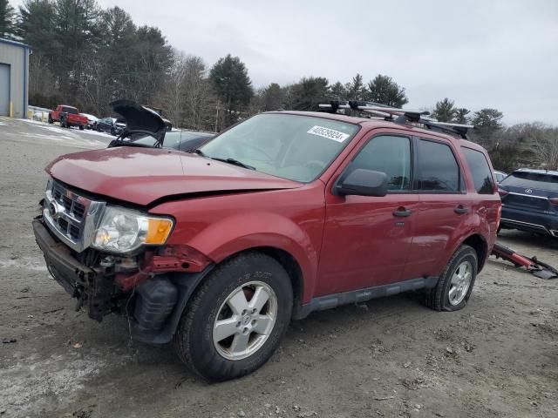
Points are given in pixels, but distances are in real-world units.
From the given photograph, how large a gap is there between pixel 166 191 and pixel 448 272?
3394mm

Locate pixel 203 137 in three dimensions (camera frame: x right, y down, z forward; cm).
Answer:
(-152, -145, 919)

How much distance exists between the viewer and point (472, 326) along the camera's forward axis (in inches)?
185

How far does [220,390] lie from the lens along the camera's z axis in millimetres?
2949

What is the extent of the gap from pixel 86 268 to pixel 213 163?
49.4 inches

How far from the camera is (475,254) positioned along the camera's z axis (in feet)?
17.0

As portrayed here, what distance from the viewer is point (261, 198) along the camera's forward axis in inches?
117

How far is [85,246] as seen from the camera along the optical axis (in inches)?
104

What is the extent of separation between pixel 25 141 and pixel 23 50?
2013cm

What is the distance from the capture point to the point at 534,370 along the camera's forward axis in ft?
12.7

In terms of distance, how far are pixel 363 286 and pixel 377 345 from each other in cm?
54

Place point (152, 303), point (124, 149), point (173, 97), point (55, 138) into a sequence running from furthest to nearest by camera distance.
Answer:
point (173, 97) → point (55, 138) → point (124, 149) → point (152, 303)

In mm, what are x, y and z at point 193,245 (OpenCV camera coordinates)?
(-492, 209, 2633)

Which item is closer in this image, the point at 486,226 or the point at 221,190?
the point at 221,190

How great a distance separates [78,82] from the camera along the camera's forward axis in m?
62.7

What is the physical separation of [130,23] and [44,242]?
227ft

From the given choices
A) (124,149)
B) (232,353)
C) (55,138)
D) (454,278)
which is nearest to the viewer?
(232,353)

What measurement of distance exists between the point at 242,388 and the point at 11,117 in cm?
3919

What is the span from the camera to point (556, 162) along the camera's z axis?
49438 millimetres

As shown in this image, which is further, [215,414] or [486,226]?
[486,226]

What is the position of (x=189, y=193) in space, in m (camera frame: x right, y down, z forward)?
(-0.53, -0.09, 2.70)

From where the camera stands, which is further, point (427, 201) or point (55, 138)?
point (55, 138)

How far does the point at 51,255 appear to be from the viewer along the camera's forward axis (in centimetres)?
293
